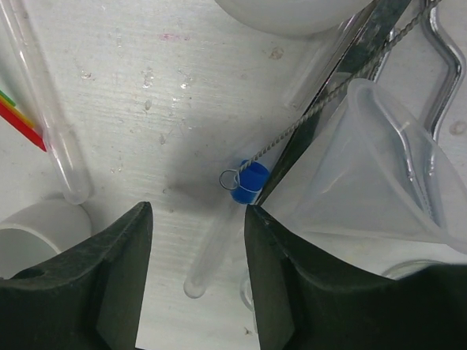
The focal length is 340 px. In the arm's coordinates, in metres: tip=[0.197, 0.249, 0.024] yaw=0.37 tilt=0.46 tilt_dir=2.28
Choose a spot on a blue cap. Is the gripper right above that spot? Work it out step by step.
Blue cap: pixel (254, 175)
Going straight down, the gripper lands at: (204, 189)
Offset right in the image ~ 0.024 m
Offset up in the image ~ 0.012 m
Image right, in the arm's axes = (cos(yaw), sin(yaw)) = (cos(0.37), sin(0.37)) = (0.932, 0.362)
Image up, in the arm's axes = (-sin(yaw), cos(yaw)) = (-0.362, 0.932)
Move = offset right * image right + offset up * image up = 0.024 * (0.932, 0.362) + 0.012 * (-0.362, 0.932) = (0.018, 0.020) m
Target = tip + move = (0.197, 0.249) + (0.018, 0.020) = (0.215, 0.269) m
Length of the move = sqrt(0.018**2 + 0.020**2) = 0.027 m
Lined up (within 0.02 m)? 0.027 >= 0.02, so no
